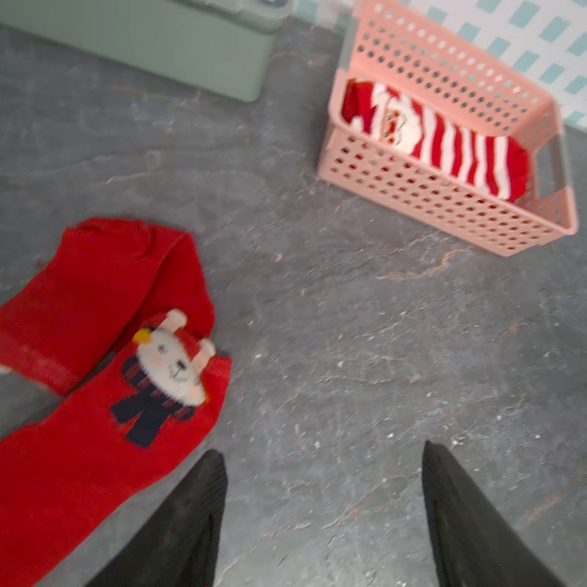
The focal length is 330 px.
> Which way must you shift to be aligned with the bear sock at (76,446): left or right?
left
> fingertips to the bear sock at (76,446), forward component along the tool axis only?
8.5 centimeters
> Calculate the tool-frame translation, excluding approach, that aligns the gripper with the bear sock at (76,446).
left: 16.0 centimeters, down: 9.7 centimeters
